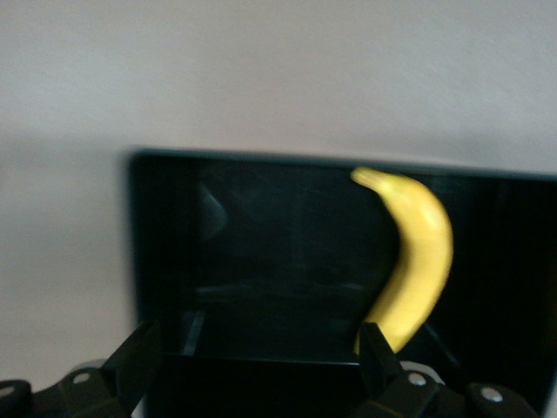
Suppose a robot drags the banana located at (419,260) a little to the right. Relative to the image, is that toward the centre or away from the centre?
away from the centre
Would the banana located at (419,260) get closer to the centre if the camera's view shifted right?
yes
